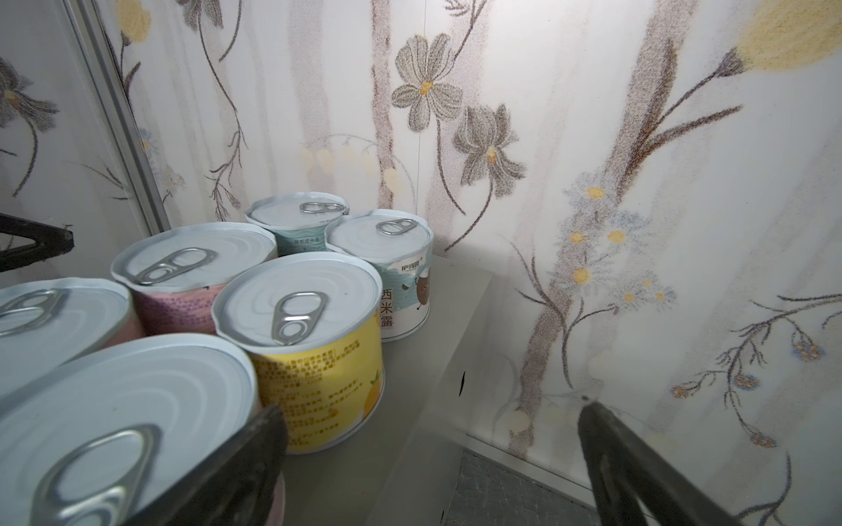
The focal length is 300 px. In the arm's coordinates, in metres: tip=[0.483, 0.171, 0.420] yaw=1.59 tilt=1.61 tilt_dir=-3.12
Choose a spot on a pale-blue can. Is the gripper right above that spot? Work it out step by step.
Pale-blue can: at (404, 292)
Where the gripper would land: (429, 422)
Gap right in the picture ≈ -0.014 m
Gap up in the picture ≈ 0.098 m
Picture right, in the arm's axes = (cos(yaw), sin(yaw)) = (cos(1.59), sin(1.59)) = (-0.019, 1.000)
Picture up, in the arm's axes = (-sin(yaw), cos(yaw)) = (-1.000, -0.019)
Move = gap right * picture right + gap up * picture up = -0.014 * (-0.019, 1.000) + 0.098 * (-1.000, -0.019) = (-0.098, -0.016) m
New position = tip + move = (0.483, 0.171) + (-0.098, -0.016) = (0.385, 0.155) m
Distance to move = sqrt((-0.098)^2 + (-0.016)^2) = 0.099 m
Lined up (within 0.02 m)? 0.099 >= 0.02, so no
